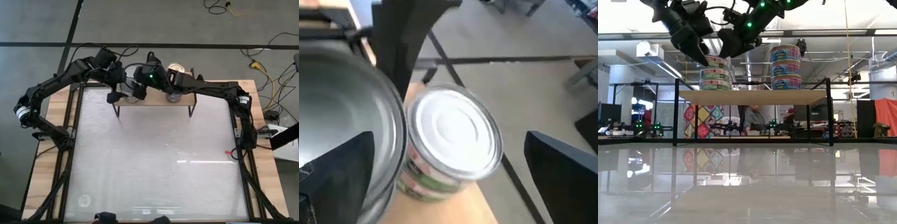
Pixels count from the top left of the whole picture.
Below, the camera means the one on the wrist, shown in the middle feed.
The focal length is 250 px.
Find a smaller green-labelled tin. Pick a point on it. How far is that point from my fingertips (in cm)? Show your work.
Where the fingertips would meet: at (455, 145), depth ≈ 10.9 cm
Smaller green-labelled tin: at (453, 146), depth ≈ 19.0 cm
Ahead = object depth - fingertip depth = 19.0 - 10.9 = 8.1 cm
Right of the fingertips ≈ 0.6 cm
Down from the fingertips ≈ 1.4 cm
Total distance = sqrt(ahead^2 + right^2 + down^2) = sqrt(8.1^2 + 0.6^2 + 1.4^2) = 8.2 cm
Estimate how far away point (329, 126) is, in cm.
11.8
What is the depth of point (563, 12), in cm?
398.3
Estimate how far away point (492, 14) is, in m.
2.884
